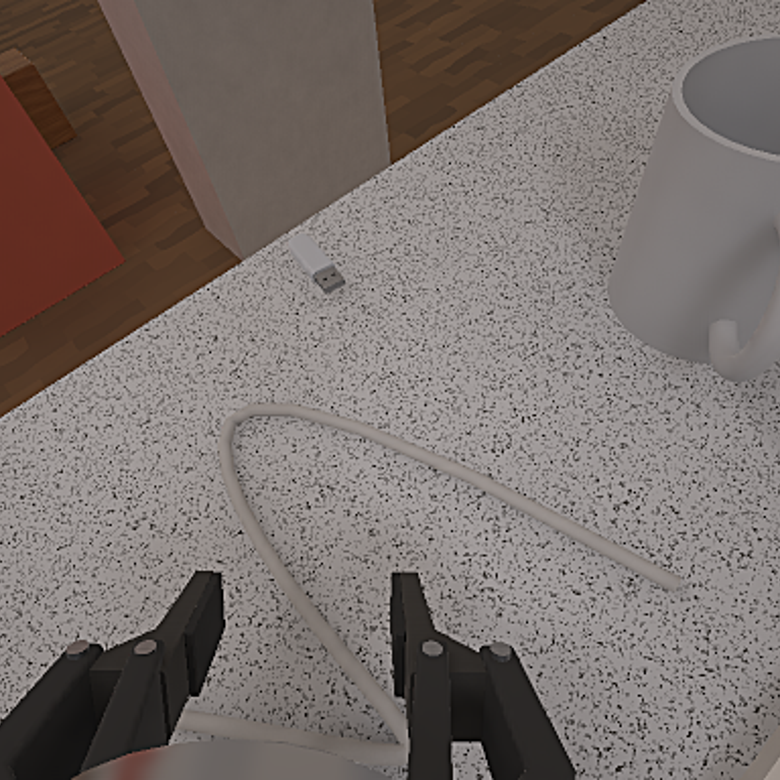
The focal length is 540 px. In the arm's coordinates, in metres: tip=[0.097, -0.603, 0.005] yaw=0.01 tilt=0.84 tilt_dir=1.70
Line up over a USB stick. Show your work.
USB stick: pixel (315, 263)
Where the gripper would land if lowered vertically: (335, 628)
Gap right in the picture ~ -0.014 m
Gap up in the picture ~ 0.179 m
Picture right, in the arm's axes = (cos(yaw), sin(yaw)) = (cos(0.01), sin(0.01)) = (1.000, 0.010)
Picture up, in the arm's axes = (-sin(yaw), cos(yaw)) = (-0.010, 1.000)
Move = gap right * picture right + gap up * picture up = -0.014 * (1.000, 0.010) + 0.179 * (-0.010, 1.000) = (-0.016, 0.179) m
Target = tip + move = (0.097, -0.603) + (-0.016, 0.179) = (0.081, -0.424) m
Length of the move = sqrt((-0.016)**2 + 0.179**2) = 0.180 m
Lined up before the move (within 0.02 m)? 0.180 >= 0.02, so no
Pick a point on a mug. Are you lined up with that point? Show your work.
Mug: pixel (744, 198)
Where the gripper would land if lowered vertically: (335, 628)
Gap right in the picture ~ 0.143 m
Gap up in the picture ~ 0.109 m
Picture right, in the arm's axes = (cos(yaw), sin(yaw)) = (cos(0.01), sin(0.01)) = (1.000, 0.010)
Picture up, in the arm's axes = (-sin(yaw), cos(yaw)) = (-0.010, 1.000)
Move = gap right * picture right + gap up * picture up = 0.143 * (1.000, 0.010) + 0.109 * (-0.010, 1.000) = (0.142, 0.110) m
Target = tip + move = (0.097, -0.603) + (0.142, 0.110) = (0.239, -0.493) m
Length of the move = sqrt(0.142**2 + 0.110**2) = 0.180 m
Lined up (within 0.02 m)? 0.180 >= 0.02, so no
